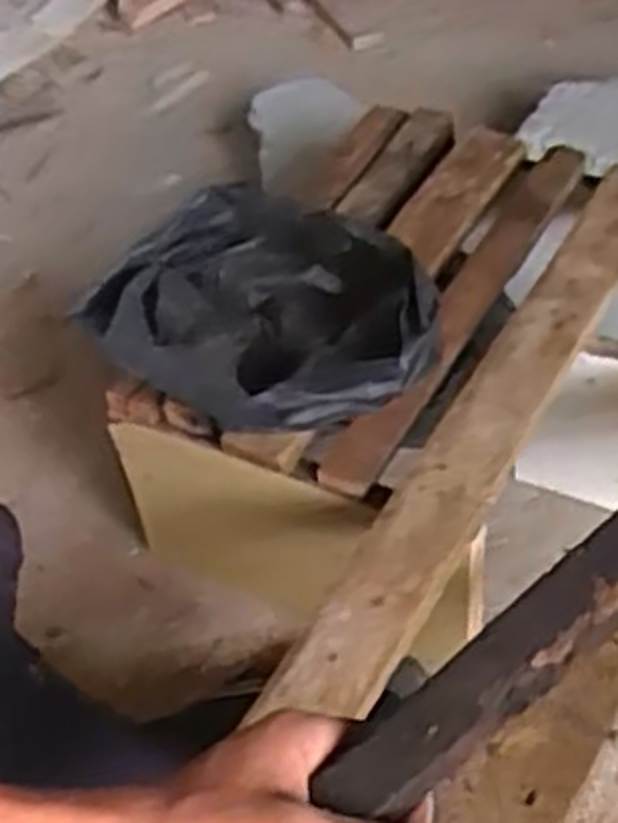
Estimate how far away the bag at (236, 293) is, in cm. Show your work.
Edge pixels: (79, 309), (438, 307)
True size ≈ 21.3 cm
Size in the image = √((438 − 79)² + (309 − 307)²) = 359 px
Focal length ≈ 1210 px
Depth = focal length × true size / size in the image = 1210 × 21.3 / 359 = 71.8 cm
